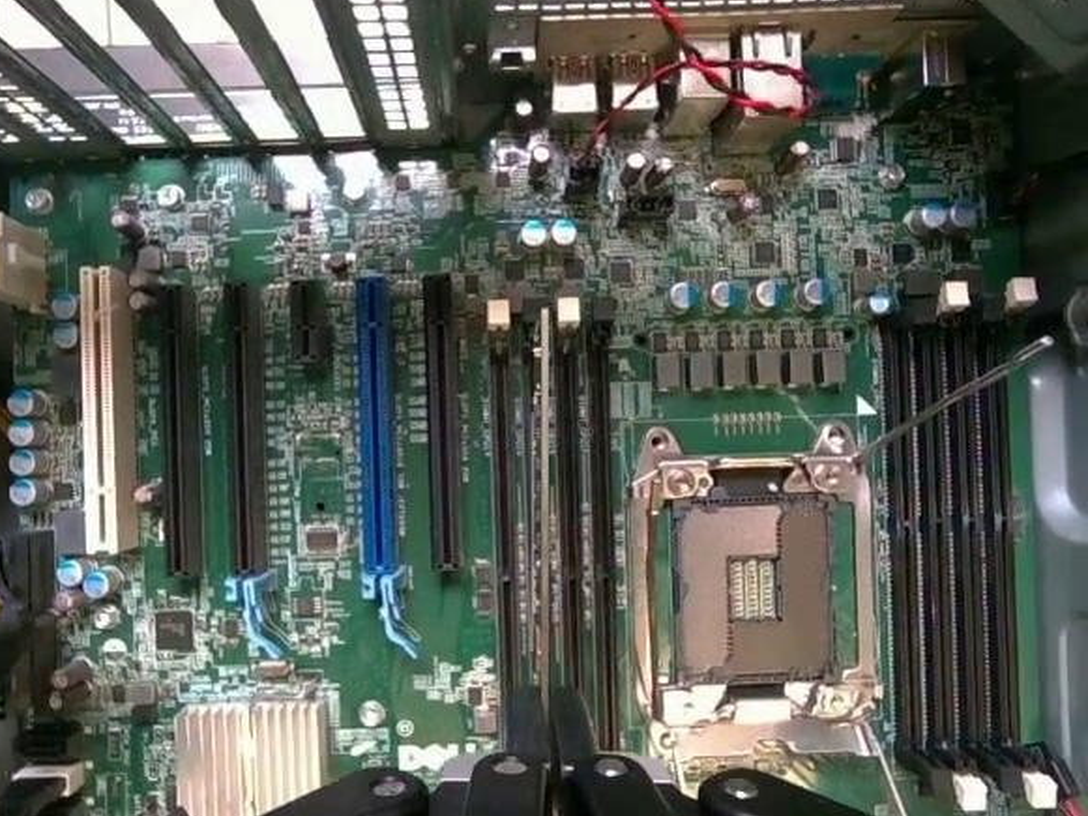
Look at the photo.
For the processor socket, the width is 0.079 m.
